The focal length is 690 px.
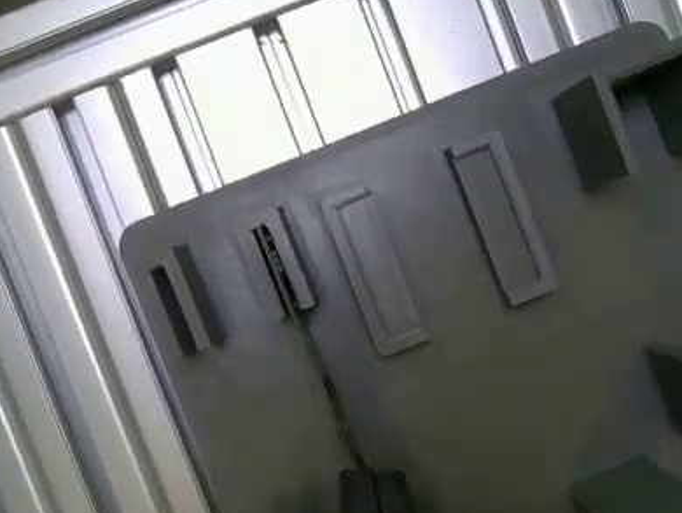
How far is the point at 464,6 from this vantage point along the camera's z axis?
25.2 centimetres

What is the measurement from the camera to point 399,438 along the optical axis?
0.24m

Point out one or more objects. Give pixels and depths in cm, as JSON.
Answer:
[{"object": "plate", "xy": [497, 379], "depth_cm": 24.3}]

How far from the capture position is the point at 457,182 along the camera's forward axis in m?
0.24

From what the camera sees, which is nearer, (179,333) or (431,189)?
(179,333)

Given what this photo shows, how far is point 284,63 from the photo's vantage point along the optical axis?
0.835 feet

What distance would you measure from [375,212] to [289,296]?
0.139 ft

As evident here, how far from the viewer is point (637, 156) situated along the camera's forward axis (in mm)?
245

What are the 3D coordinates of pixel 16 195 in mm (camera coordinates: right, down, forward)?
(-120, -23, 251)

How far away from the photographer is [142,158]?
252mm

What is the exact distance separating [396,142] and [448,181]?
0.02 meters

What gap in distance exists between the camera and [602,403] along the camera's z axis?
9.59 inches

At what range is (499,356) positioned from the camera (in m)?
0.24

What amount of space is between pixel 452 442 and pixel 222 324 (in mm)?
91

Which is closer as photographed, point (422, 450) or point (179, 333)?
point (179, 333)

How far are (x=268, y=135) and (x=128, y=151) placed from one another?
52 mm

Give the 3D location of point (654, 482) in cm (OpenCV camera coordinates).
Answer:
(10.2, 7.4, 22.4)
